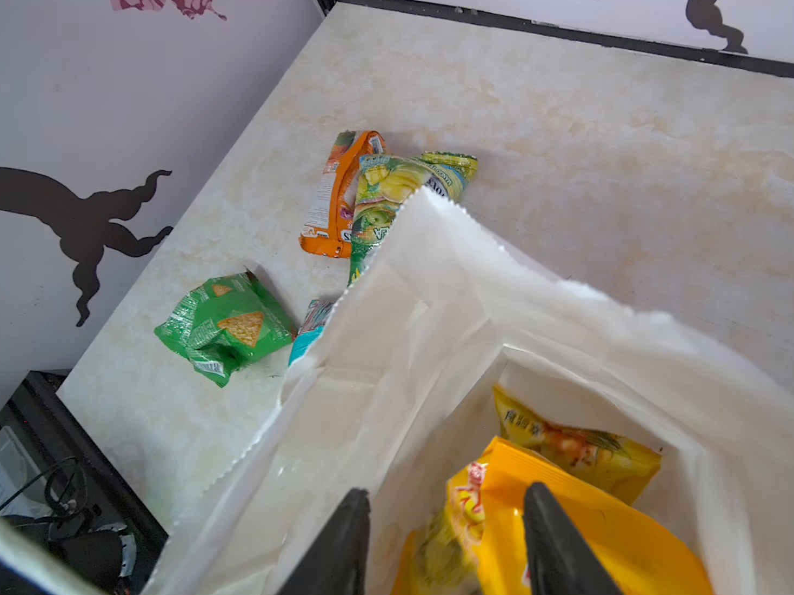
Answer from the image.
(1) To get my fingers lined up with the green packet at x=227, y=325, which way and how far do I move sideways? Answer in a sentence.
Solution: I need to move sideways to line up with the green packet at x=227, y=325, and the move is 22.0cm left.
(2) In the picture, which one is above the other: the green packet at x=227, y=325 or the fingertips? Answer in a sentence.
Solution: In the picture, the green packet at x=227, y=325 is above the fingertips.
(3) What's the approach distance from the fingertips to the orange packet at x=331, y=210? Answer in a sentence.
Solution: The approach-axis offset between the TCP and the orange packet at x=331, y=210 is 36.0cm.
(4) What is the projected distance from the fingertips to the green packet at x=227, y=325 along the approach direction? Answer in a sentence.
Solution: Projected onto the approach axis, the distance from the fingertips to the green packet at x=227, y=325 comes to 26.3cm.
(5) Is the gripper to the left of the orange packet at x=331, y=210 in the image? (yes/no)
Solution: No.
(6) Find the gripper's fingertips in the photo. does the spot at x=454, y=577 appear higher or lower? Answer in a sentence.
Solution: The spot at x=454, y=577 is lower in the photo.
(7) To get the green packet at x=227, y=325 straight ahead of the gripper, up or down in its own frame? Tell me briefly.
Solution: It's down in the gripper's frame.
